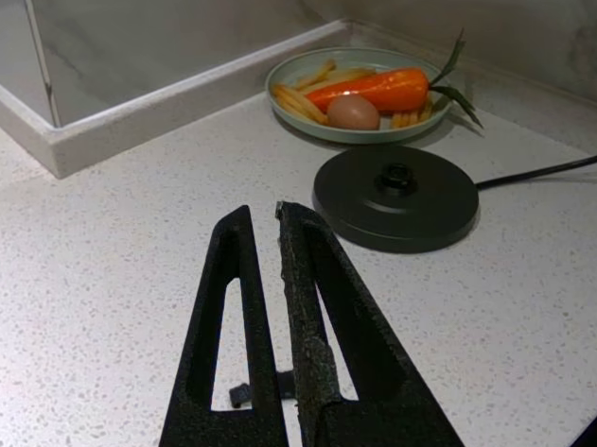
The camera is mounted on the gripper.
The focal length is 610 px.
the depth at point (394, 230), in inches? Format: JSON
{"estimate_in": 20.1}
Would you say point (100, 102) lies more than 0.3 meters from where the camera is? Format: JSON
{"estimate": true}
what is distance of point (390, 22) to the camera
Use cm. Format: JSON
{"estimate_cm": 76.1}
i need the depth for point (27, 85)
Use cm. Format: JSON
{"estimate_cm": 56.7}
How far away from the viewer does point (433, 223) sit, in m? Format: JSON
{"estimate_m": 0.517}
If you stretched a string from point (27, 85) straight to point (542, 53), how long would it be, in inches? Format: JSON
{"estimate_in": 20.1}
